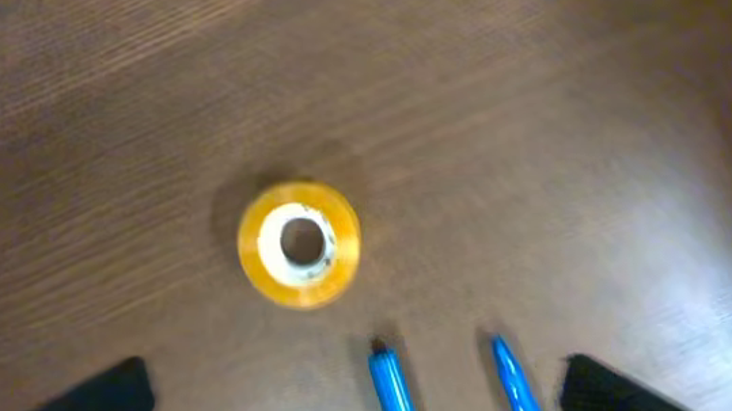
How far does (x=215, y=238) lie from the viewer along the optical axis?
0.22 meters

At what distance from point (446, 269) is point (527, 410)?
0.256 feet

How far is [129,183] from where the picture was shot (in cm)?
21.7

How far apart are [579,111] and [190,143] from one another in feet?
0.60

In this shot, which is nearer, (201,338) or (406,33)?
(406,33)

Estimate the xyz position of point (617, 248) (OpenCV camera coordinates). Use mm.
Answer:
(119, 21, 208)

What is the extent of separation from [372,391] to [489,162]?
0.13 m

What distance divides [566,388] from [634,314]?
14.8 cm

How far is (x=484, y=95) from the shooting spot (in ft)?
0.67

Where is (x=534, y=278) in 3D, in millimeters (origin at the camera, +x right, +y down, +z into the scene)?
(81, 35, 212)

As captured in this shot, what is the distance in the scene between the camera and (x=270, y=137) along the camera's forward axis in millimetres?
211

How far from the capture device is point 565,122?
8.00 inches

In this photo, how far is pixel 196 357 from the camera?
22.5 centimetres

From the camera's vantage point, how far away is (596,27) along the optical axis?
0.650ft

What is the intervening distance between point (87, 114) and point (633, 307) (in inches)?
11.08

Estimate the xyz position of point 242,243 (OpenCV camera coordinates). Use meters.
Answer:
(-0.055, 0.017, 0.194)

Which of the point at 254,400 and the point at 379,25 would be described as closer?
the point at 379,25

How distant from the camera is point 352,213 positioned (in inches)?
8.01

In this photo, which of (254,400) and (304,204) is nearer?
(304,204)

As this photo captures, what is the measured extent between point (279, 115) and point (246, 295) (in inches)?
3.55

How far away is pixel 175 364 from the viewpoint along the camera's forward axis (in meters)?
0.23
